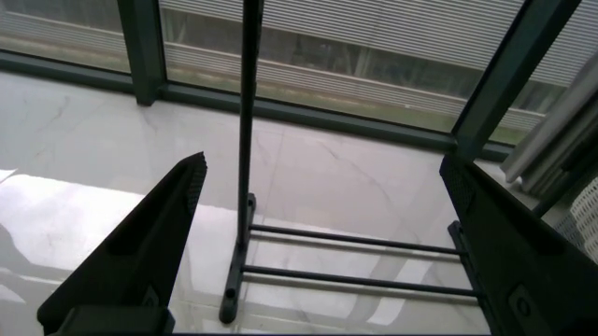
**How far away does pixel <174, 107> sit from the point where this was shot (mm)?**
roughly 1343 millimetres

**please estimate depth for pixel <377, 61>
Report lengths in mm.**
roughly 1296 millimetres

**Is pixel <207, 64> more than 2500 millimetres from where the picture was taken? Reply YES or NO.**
NO

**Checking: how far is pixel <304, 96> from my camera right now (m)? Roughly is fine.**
roughly 1.42 metres

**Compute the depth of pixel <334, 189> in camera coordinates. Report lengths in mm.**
roughly 1121 millimetres

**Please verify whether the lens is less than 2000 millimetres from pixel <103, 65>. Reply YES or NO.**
YES

